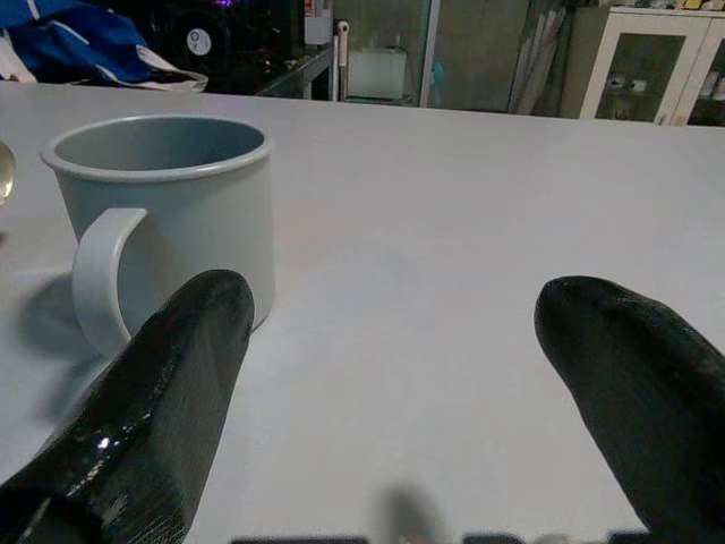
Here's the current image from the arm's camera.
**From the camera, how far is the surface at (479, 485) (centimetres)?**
about 15cm

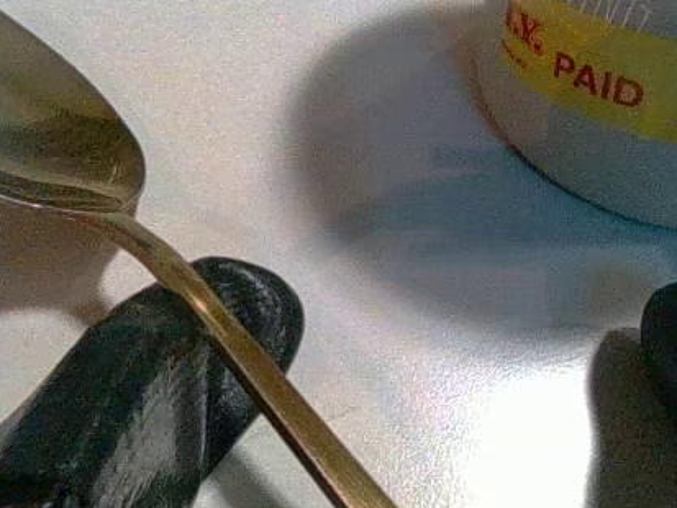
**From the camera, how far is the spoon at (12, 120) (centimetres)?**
about 10cm

